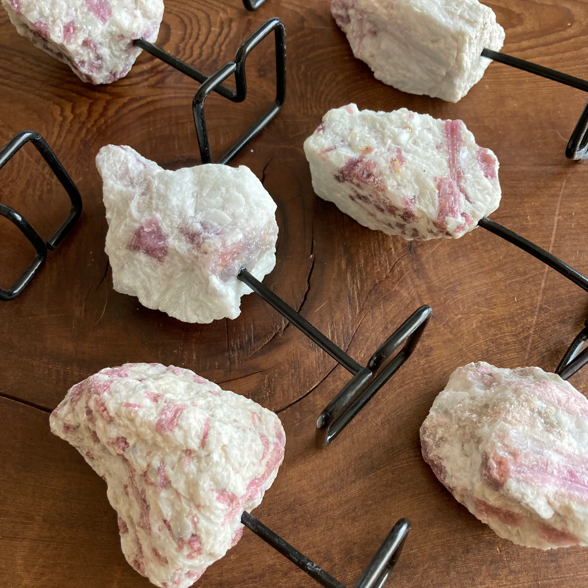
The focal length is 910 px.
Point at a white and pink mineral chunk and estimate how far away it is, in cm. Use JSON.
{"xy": [403, 171], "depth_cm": 27.3}
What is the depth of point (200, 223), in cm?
26.7
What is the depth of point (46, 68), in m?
0.324
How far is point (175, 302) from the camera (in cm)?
27.5
